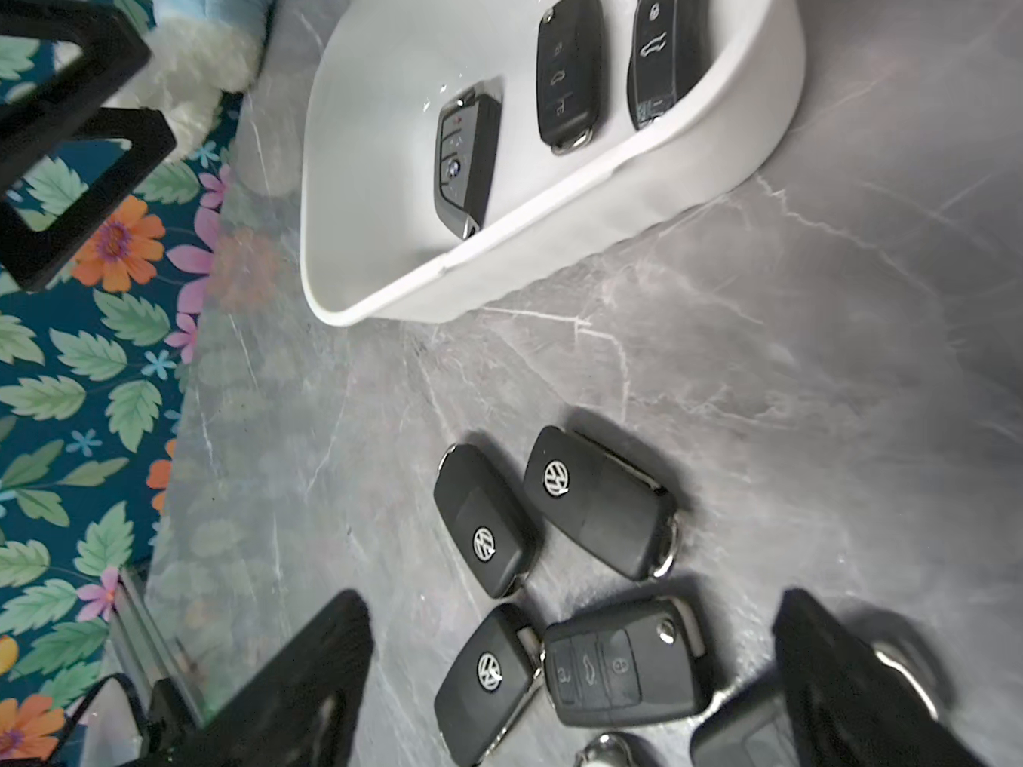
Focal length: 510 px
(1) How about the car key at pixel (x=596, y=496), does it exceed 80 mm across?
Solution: no
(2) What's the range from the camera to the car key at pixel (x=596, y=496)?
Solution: 187 mm
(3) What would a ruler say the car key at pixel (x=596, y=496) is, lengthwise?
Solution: 66 mm
